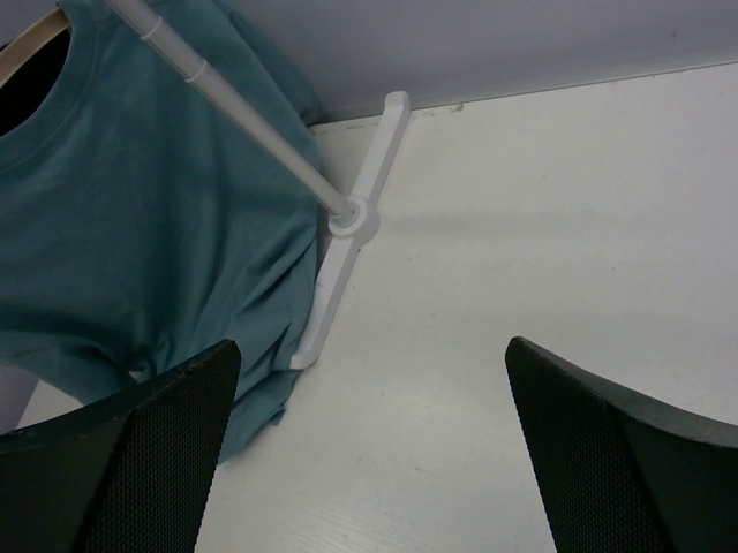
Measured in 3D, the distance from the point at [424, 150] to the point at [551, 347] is 11 in.
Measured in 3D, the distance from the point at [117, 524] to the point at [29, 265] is 20 in.
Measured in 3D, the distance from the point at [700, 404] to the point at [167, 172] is 22 in.
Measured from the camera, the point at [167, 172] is 20 in away.
